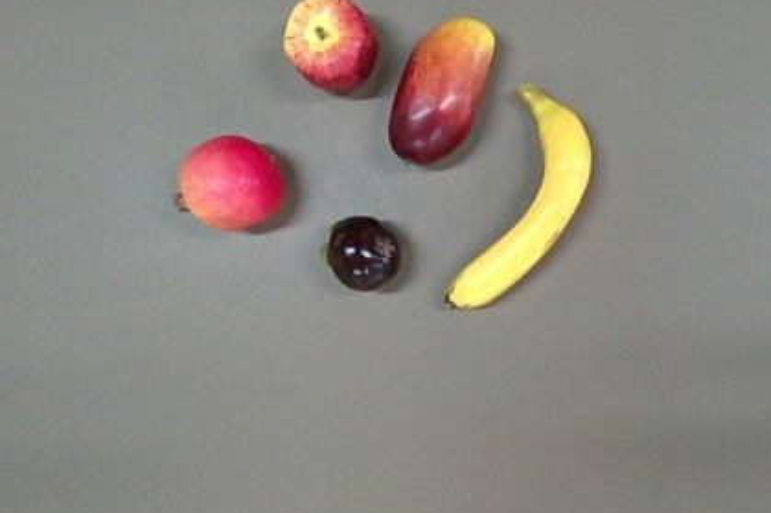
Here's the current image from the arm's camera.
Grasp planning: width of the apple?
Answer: 72 mm
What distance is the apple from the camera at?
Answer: 538 mm
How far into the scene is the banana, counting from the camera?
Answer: 562 mm
